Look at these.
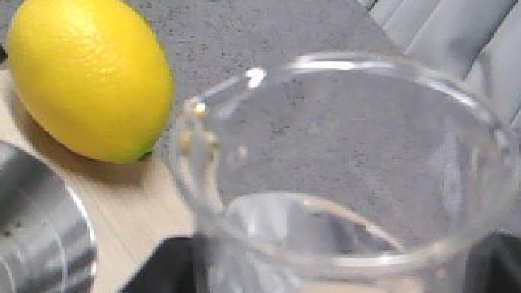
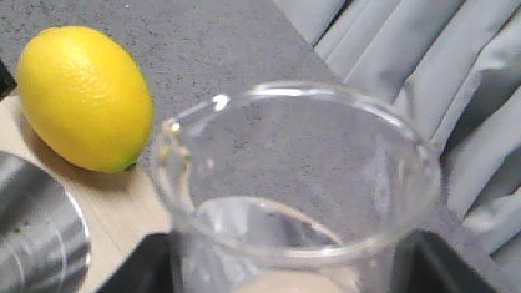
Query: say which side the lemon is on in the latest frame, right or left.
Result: left
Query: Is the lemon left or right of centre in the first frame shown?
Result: left
